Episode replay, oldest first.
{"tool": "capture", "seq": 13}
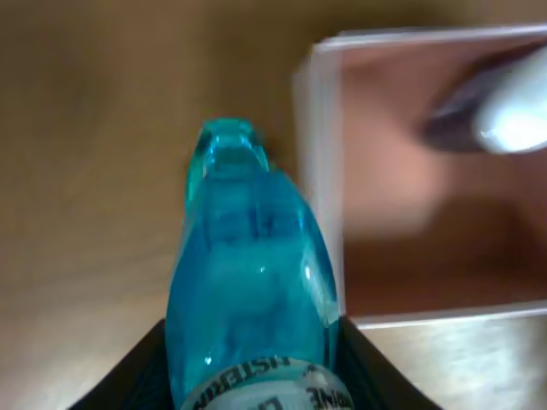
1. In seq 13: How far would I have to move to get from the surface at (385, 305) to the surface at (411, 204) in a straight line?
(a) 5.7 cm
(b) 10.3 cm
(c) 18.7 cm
b
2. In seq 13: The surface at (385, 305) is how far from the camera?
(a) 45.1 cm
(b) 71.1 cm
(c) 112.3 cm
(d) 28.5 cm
d
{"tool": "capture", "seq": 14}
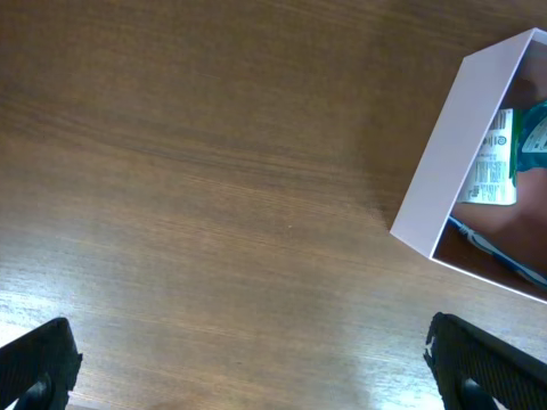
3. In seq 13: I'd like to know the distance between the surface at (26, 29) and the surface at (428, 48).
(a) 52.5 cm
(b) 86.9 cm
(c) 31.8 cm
c
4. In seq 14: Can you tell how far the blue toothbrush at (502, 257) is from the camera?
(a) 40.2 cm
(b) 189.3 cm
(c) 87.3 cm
a
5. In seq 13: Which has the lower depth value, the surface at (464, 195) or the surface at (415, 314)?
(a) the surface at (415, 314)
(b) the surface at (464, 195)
a
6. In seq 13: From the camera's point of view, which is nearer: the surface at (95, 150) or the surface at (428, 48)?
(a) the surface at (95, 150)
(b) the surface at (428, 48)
b
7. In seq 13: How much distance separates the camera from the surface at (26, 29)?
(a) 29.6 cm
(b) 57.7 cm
a
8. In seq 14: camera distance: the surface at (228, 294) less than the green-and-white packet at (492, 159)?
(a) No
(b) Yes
a
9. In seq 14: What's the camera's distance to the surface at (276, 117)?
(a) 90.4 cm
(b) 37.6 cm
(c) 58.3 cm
b
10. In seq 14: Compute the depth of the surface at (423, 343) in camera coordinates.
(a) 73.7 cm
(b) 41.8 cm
b
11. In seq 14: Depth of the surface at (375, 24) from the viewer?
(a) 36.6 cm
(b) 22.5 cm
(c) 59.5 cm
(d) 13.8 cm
a
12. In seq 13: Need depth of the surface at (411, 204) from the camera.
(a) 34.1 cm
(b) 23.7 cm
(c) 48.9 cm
a
